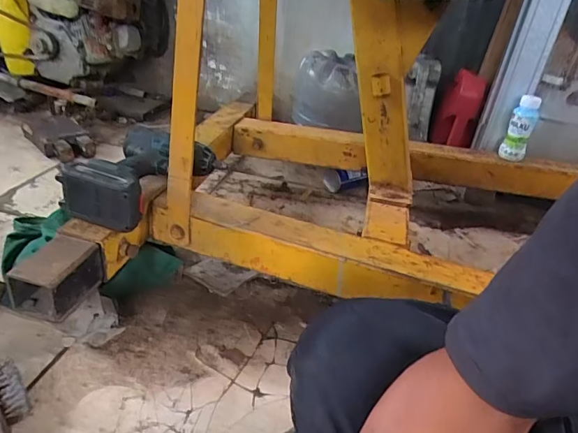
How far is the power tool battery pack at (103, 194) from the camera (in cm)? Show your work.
Edge pixels: (57, 179), (139, 179)
Real size ≈ 11.7 cm
Size in the image = 139 - 57 = 82 px
Focal length ≈ 440 px
Depth = focal length × real size / size in the image = 440 × 11.7 / 82 = 62.8 cm
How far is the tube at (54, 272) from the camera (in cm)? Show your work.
Edge pixels: (19, 311), (93, 242)
Real size ≈ 13.7 cm
Size in the image = √((93 - 19)² + (311 - 242)²) = 101 px
Depth = focal length × real size / size in the image = 440 × 13.7 / 101 = 59.7 cm
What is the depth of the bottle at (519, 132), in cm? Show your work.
Edge pixels: (533, 95), (508, 161)
Real size ≈ 15.8 cm
Size in the image = √((533 - 508)² + (161 - 95)²) = 71 px
Depth = focal length × real size / size in the image = 440 × 15.8 / 71 = 97.9 cm
